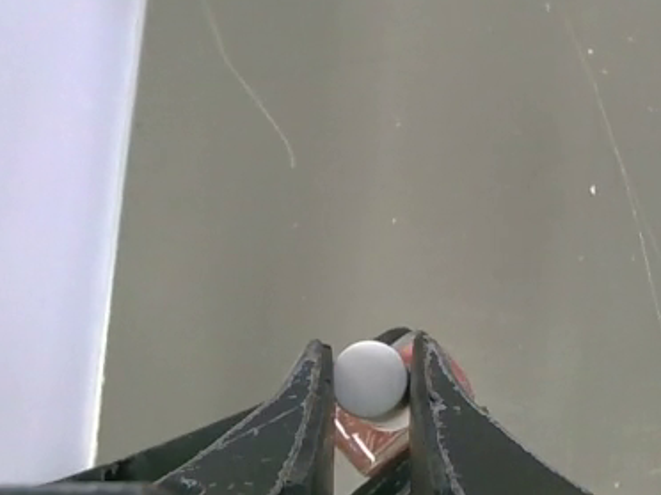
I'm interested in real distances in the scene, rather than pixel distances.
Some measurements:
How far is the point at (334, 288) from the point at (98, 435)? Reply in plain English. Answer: Measured in 3D, the distance from the point at (334, 288) to the point at (98, 435) is 34.5 cm.
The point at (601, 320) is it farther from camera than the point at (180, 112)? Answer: No
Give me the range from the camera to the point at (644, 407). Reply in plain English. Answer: Along the camera's viewing axis, the point at (644, 407) is 46.0 cm out.
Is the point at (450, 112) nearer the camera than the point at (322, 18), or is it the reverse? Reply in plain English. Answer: From the camera's viewpoint, the closer of the point at (450, 112) and the point at (322, 18) is the point at (450, 112).
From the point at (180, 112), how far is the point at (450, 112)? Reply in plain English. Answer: The straight-line distance between the point at (180, 112) and the point at (450, 112) is 32.5 cm.
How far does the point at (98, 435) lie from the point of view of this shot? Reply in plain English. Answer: Looking through the camera, the point at (98, 435) is about 77.9 cm away.
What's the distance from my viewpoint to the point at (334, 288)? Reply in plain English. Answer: Relative to the camera, the point at (334, 288) sits at a depth of 62.3 cm.
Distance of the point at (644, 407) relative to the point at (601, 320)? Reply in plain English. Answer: Measured point to point, the point at (601, 320) and the point at (644, 407) are 6.7 cm apart.
